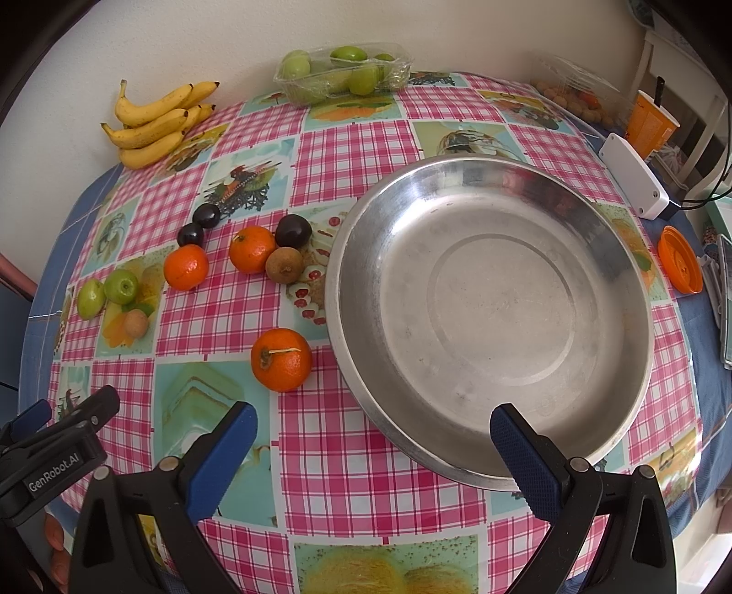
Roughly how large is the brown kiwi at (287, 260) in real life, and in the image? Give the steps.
True span ≈ 2.6 cm
Edges: (274, 281), (295, 249)
Apparent span = √((295 − 274)² + (281 − 249)²) = 38 px
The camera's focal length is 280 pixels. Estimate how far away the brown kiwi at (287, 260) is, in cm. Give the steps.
Depth = focal length × true span / apparent span = 280 × 2.6 / 38 = 19.2 cm
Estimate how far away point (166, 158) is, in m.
0.310
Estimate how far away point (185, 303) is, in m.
0.203
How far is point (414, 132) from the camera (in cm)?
25.0
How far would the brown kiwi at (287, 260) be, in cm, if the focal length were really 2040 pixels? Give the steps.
Depth = focal length × true span / apparent span = 2040 × 2.6 / 38 = 139.6 cm
